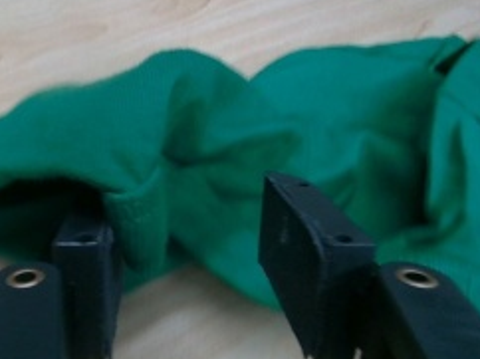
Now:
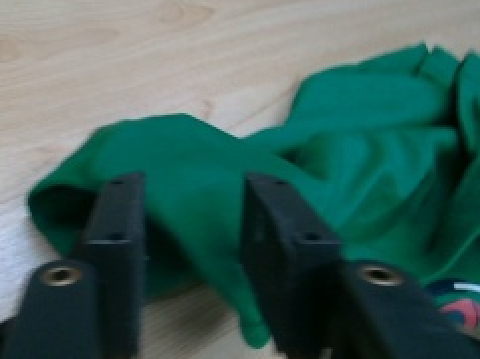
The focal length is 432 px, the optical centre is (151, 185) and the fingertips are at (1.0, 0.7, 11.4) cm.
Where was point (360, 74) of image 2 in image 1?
[364, 57]
